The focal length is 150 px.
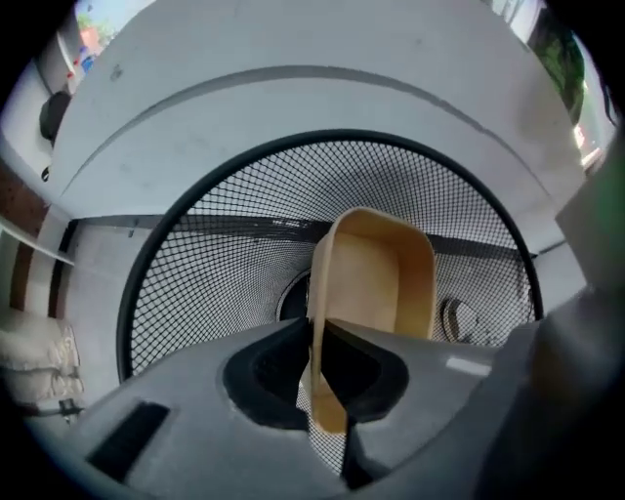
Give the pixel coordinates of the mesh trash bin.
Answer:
(194, 284)

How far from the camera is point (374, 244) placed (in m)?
0.144

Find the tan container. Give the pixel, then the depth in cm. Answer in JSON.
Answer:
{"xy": [376, 284], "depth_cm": 13.9}

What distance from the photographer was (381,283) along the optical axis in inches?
5.51

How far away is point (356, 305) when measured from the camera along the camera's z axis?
0.442ft

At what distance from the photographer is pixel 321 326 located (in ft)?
0.293
